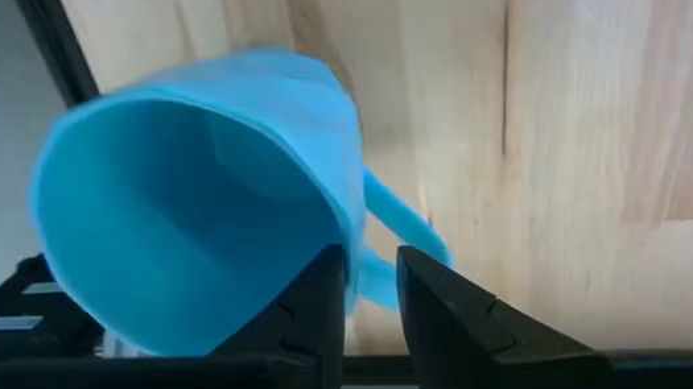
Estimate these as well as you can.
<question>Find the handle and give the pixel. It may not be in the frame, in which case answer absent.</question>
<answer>(x=399, y=218)</answer>
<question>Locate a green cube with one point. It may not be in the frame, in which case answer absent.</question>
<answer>absent</answer>
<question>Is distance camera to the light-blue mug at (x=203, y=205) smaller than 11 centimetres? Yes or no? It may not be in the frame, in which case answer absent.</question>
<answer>no</answer>
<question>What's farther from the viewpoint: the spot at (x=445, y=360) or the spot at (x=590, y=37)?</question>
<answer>the spot at (x=590, y=37)</answer>
